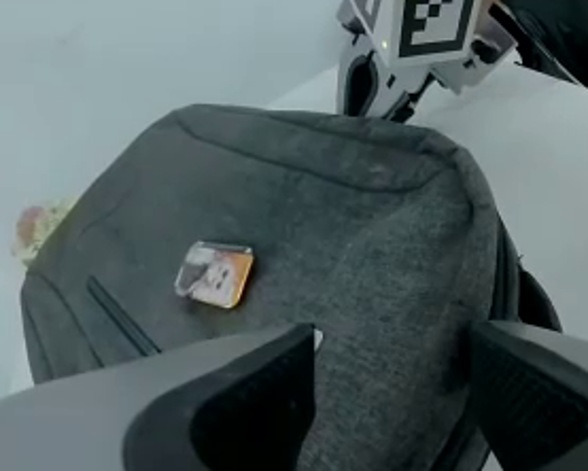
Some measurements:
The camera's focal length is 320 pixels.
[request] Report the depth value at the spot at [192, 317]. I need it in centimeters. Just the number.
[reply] 23.6
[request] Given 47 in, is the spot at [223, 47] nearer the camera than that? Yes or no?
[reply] Yes.
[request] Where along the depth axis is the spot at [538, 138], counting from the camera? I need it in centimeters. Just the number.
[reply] 20.3
